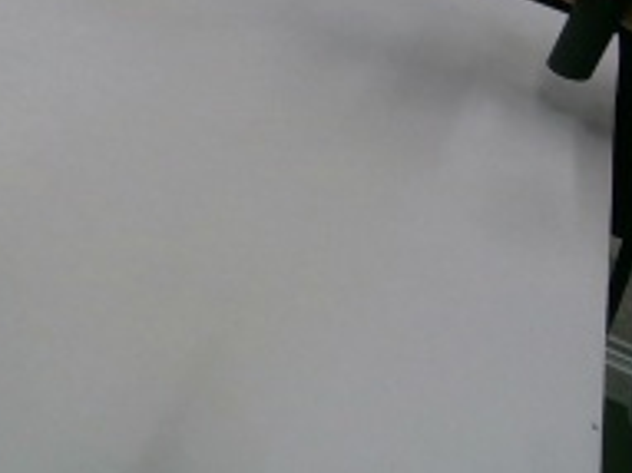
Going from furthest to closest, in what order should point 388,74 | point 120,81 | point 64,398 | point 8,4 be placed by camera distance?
point 388,74 → point 8,4 → point 120,81 → point 64,398

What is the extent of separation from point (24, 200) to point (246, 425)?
0.344 feet

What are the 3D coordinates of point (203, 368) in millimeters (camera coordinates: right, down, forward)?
(-31, 36, 192)

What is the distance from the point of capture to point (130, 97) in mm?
289

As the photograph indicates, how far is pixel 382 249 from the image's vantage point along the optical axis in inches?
10.25

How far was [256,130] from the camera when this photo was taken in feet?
0.978

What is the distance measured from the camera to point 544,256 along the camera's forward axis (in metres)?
0.290

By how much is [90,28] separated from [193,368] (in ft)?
0.668

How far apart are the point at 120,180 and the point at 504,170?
0.586 feet

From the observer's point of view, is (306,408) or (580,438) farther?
(580,438)

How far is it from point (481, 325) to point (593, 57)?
0.656ft

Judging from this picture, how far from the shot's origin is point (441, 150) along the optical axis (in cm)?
33.3

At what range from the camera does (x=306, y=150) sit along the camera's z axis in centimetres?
29.7

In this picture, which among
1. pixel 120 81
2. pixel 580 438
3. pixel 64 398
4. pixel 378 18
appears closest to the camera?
pixel 64 398

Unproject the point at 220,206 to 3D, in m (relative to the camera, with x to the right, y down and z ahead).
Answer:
(-0.034, -0.010, 0.251)

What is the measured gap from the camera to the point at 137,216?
0.763 ft

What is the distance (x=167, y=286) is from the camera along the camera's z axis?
0.212m

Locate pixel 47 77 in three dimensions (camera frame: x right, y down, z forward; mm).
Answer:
(-109, -65, 282)

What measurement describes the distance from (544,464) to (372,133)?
16.8 cm

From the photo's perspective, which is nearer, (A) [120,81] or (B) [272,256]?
(B) [272,256]

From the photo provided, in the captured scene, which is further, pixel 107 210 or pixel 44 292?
pixel 107 210

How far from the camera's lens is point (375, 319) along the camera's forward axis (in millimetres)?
230
